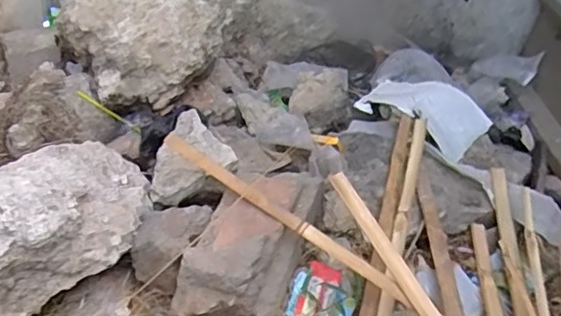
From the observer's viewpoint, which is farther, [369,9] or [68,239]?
[369,9]

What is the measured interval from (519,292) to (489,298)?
0.047 m

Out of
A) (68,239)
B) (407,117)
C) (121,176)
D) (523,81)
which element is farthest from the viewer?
(523,81)

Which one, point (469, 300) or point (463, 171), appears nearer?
point (469, 300)

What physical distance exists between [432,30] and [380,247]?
0.830 meters

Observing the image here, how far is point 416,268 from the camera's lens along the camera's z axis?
3.554ft

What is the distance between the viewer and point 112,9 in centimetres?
121.8

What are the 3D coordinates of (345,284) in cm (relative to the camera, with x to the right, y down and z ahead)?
(10.7, 21.8, 101.2)

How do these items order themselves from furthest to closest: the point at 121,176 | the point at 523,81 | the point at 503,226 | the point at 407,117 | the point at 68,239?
the point at 523,81
the point at 407,117
the point at 503,226
the point at 121,176
the point at 68,239

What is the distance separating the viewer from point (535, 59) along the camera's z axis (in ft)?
5.002

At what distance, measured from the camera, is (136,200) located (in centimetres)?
99.3

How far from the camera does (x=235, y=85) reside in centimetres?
136.5

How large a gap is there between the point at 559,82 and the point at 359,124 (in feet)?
1.602

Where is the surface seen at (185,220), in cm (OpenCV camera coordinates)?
(-16.1, 10.6, 95.4)

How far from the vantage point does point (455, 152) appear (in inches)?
53.35

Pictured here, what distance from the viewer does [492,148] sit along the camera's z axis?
4.400 ft

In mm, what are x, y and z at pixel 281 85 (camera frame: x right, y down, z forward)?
(-2, -181, 1438)

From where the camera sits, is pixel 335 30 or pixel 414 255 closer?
pixel 414 255

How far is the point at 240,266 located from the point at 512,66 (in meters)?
1.023

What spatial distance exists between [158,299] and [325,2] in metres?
0.951

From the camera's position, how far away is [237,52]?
5.030ft

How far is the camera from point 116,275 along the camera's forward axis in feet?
3.183

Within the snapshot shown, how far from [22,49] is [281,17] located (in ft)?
2.191
